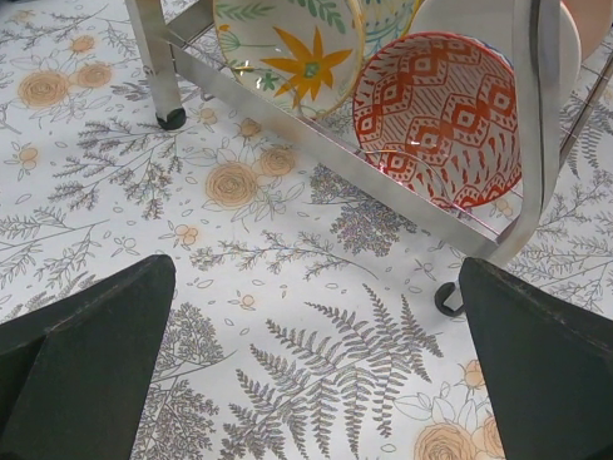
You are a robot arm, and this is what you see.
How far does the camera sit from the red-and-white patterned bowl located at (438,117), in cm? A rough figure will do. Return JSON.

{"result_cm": 33}

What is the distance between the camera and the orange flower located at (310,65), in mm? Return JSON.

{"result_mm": 363}

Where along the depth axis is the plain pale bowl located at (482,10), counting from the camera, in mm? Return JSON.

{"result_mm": 302}

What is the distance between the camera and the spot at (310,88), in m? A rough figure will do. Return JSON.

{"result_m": 0.36}

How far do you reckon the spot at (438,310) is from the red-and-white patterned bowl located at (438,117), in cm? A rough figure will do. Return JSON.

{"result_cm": 13}

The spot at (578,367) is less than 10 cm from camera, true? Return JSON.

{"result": true}

